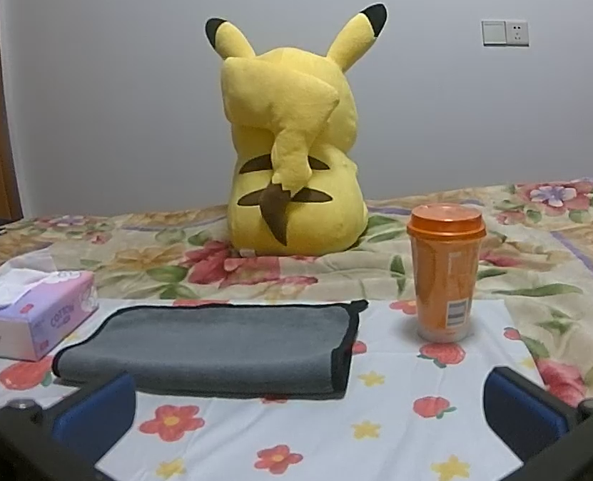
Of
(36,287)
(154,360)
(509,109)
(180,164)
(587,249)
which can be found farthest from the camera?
(180,164)

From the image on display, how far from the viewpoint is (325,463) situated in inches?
14.58

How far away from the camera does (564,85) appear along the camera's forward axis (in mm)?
1666

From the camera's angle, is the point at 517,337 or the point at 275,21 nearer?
the point at 517,337

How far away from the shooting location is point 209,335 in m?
0.56

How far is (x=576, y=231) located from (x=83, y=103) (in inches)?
70.27

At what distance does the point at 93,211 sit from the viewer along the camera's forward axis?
204.4 cm

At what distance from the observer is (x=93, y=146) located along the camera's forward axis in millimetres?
1962

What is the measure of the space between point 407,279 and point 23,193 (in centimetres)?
189.9

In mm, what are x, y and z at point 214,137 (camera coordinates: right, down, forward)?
(-300, -378, 1893)

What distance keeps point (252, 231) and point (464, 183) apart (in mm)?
1189

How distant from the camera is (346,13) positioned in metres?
1.71

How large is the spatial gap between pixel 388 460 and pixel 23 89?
2.13 metres

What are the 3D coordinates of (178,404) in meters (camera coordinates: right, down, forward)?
(-0.108, 0.149, 0.459)

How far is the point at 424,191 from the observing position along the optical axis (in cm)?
185.6

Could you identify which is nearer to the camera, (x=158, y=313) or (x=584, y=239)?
(x=158, y=313)

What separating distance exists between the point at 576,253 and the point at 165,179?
5.047 feet

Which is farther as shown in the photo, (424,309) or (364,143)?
(364,143)

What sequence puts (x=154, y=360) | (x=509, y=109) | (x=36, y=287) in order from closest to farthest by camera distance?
1. (x=154, y=360)
2. (x=36, y=287)
3. (x=509, y=109)

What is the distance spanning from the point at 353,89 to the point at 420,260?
1.37 metres

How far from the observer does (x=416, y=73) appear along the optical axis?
173.9cm

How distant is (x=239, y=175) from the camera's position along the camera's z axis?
91.2 cm

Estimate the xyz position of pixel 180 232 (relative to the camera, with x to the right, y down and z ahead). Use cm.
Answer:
(-24.1, -1.7, 108.7)
